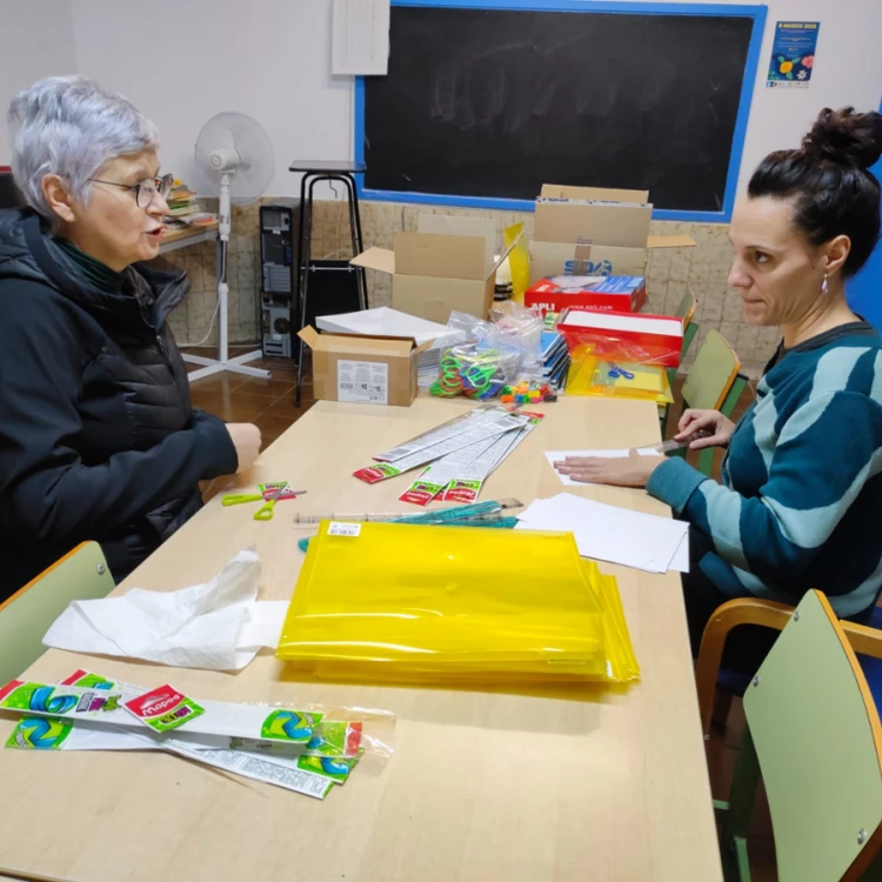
Work out which of the black computer tower and the cardboard box at (595, 228) is closer to the camera.
cardboard box
Depth estimate for the white paper napkin, please. (in m) Just the number.
1.51
how long is the thing, the red apli box at (588, 293)
(in m) Just the number.
0.26
Which is largest, the black computer tower or the eyeglasses?
black computer tower
